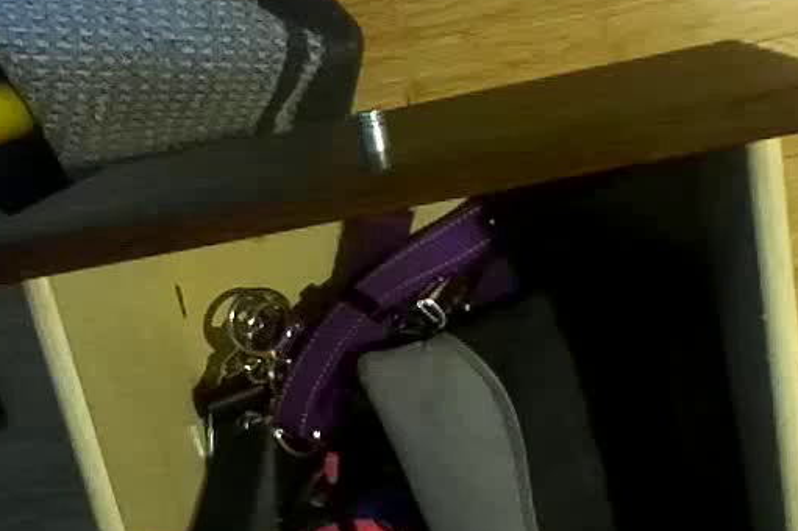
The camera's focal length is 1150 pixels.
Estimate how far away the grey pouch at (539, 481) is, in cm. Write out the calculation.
Physical span ≈ 9.1 cm
Endpoints: (429, 528), (599, 456)
Apparent span = sqrt((599 - 429)^2 + (528 - 456)^2) = 185 px
Depth = focal length * physical span / apparent span = 1150 * 9.1 / 185 = 56.6 cm
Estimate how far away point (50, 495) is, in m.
1.62
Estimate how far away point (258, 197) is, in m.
0.43
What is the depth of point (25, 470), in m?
1.61
